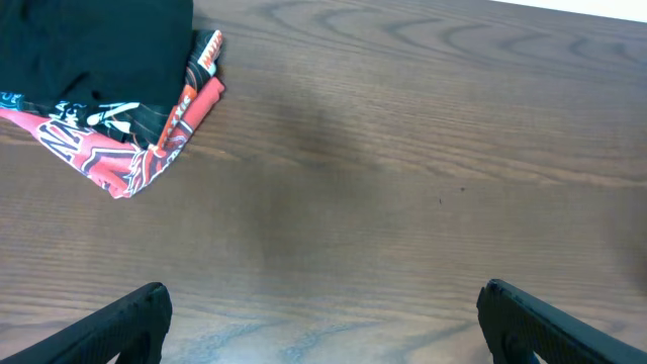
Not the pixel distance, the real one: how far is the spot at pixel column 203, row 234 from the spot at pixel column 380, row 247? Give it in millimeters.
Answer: 204
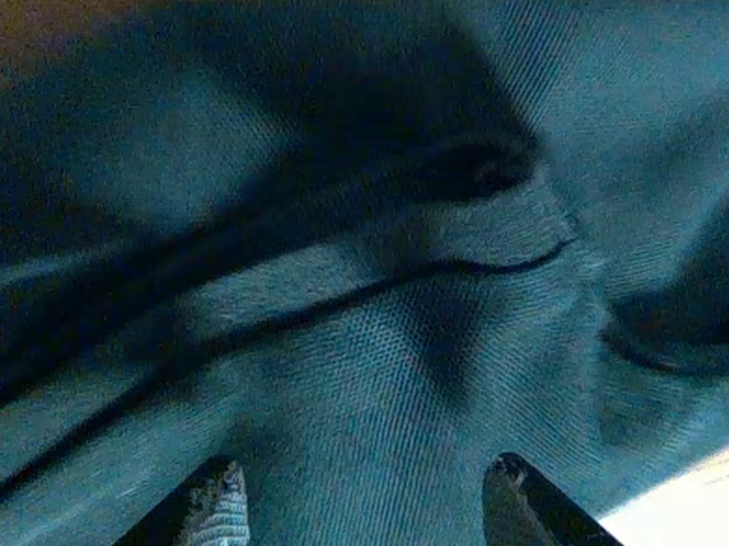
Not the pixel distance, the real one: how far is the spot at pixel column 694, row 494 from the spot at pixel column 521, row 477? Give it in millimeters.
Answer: 221
